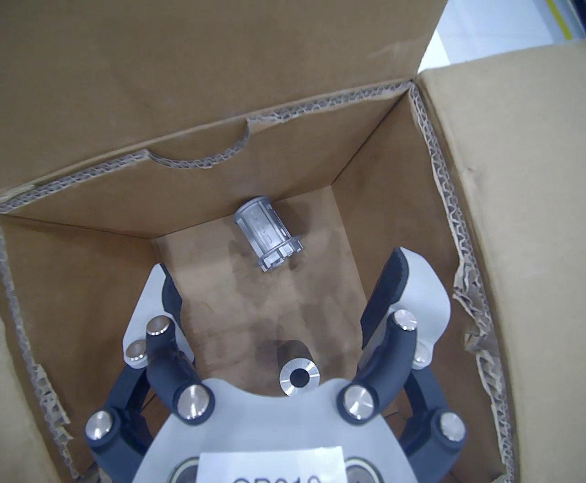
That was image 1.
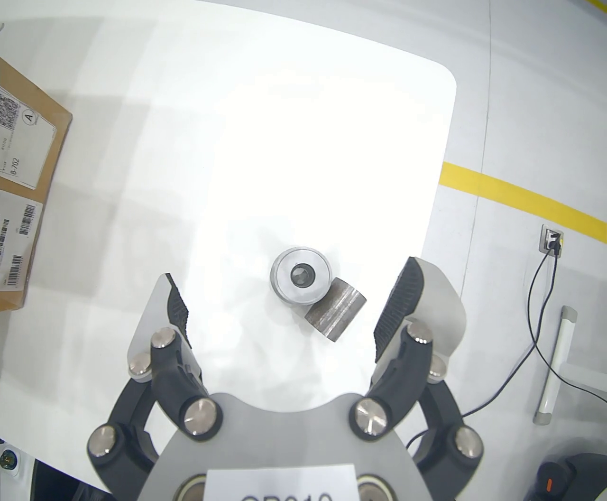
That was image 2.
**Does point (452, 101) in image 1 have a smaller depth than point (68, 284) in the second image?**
Yes

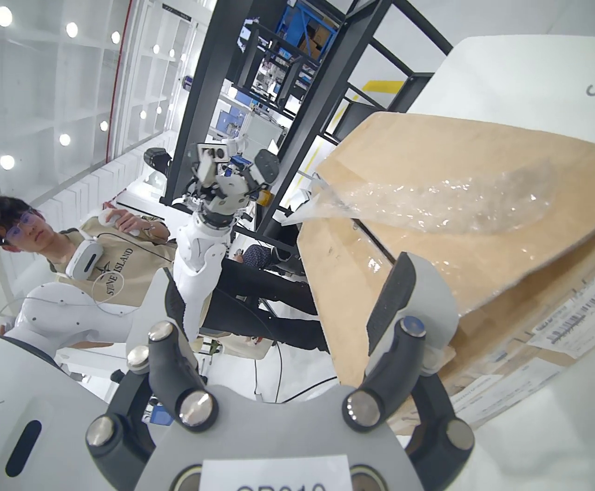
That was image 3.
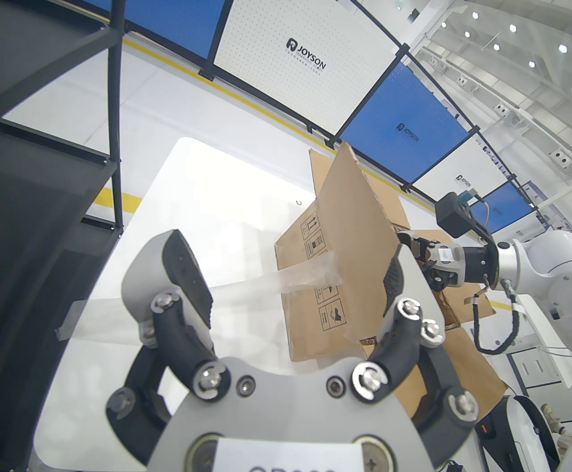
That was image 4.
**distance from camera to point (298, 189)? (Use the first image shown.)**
Around 22.9 cm

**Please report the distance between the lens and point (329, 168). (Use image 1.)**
Around 19.8 cm

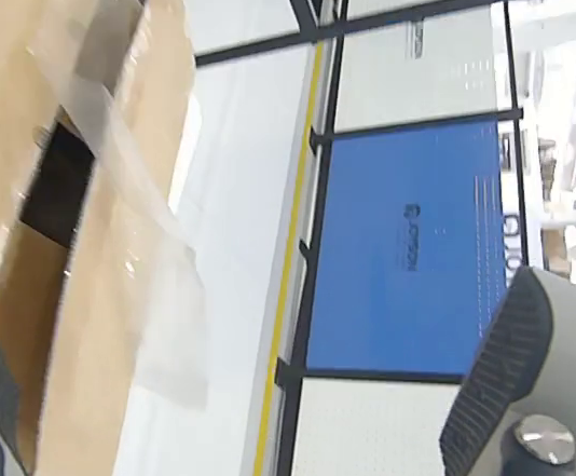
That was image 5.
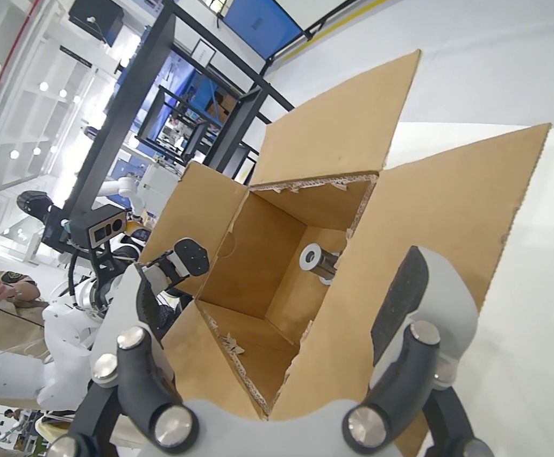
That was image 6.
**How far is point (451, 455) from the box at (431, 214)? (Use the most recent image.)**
Around 11.6 cm

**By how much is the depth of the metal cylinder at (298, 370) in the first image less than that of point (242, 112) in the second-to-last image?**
198.2 cm

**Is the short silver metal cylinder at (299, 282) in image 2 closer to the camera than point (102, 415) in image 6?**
No

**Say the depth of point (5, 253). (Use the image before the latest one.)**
Around 22.3 cm

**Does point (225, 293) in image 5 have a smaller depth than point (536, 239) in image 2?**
No

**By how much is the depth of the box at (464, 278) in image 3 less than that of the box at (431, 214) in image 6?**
2.1 cm

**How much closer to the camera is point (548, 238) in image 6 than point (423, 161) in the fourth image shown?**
256.7 cm

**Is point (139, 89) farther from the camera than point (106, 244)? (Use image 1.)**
No

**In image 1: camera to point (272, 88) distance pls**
Around 9.4 cm

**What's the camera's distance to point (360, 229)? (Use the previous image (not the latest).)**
Around 277.5 cm

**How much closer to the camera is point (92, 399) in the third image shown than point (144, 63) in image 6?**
35.9 cm

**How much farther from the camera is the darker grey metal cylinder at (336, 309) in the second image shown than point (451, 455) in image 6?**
15.0 cm

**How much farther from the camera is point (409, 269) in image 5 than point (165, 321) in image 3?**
250.6 cm

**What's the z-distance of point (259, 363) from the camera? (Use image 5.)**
Around 222.4 cm

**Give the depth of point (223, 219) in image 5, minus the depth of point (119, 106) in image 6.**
128.2 cm

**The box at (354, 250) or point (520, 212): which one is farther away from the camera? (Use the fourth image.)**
Point (520, 212)

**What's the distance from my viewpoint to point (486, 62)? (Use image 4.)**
Around 314.0 cm

